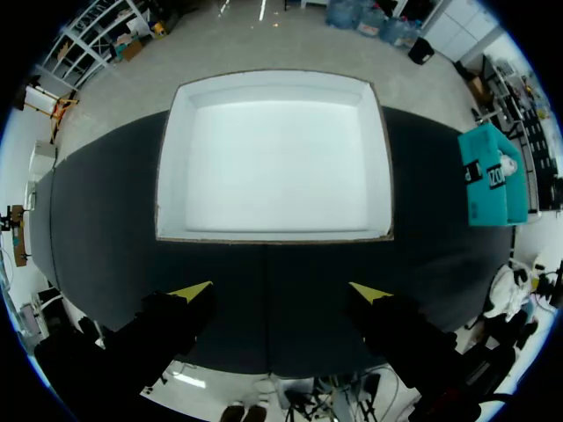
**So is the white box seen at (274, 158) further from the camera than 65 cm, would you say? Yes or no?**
no

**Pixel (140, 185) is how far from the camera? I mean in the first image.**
Estimated at 35.4 cm.

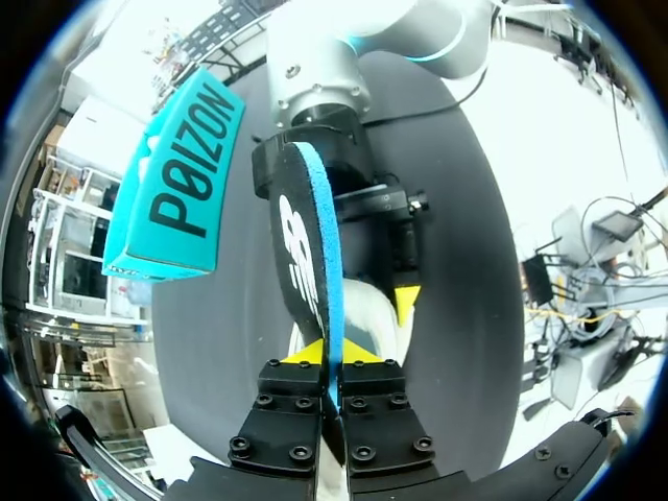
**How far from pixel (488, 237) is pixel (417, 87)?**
I get 24.8 cm.

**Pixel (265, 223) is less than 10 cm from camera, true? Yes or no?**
no

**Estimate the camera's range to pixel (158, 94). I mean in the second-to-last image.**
Around 39.5 cm.

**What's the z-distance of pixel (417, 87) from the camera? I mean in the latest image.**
Its depth is about 24.5 cm.

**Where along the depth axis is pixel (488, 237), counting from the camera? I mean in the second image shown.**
Estimated at 18.4 cm.

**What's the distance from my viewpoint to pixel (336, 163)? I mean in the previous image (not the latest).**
I'd say 35.1 cm.

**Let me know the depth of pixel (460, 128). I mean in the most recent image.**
It's roughly 21.2 cm from the lens.

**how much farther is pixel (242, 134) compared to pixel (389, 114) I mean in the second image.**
My estimate is 11.8 cm.

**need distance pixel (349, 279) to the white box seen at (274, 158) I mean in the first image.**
Somewhere around 28.8 cm.

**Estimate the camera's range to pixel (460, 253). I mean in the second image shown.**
Somewhere near 19.4 cm.

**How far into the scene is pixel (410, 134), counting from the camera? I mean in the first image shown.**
Roughly 35.1 cm from the viewpoint.

